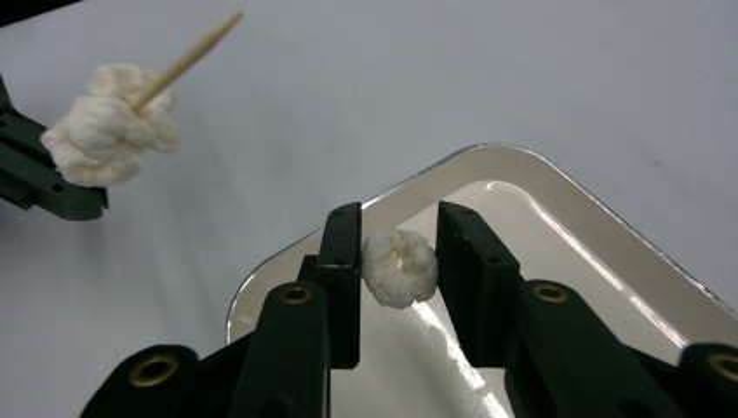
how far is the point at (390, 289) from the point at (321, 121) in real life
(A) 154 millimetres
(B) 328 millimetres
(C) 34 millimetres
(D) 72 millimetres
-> A
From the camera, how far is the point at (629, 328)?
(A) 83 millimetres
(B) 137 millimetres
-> B
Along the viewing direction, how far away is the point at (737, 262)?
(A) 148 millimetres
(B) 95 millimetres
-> A
